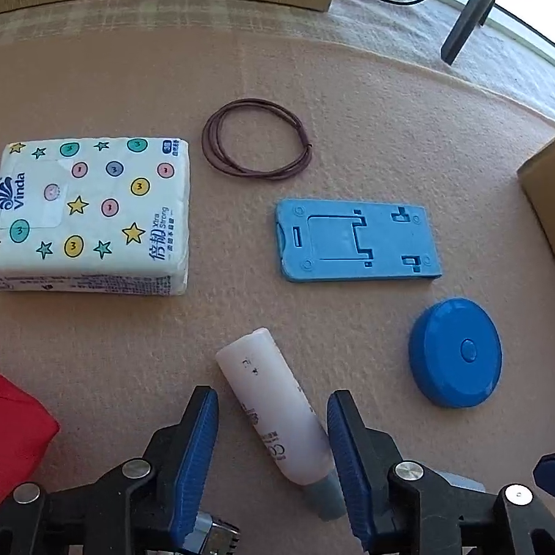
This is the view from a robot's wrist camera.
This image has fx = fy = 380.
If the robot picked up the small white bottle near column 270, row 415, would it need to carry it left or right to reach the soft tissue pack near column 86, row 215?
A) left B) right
A) left
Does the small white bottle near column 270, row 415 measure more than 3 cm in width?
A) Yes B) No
B) No
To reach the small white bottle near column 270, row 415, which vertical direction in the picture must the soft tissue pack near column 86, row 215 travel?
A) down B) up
A) down
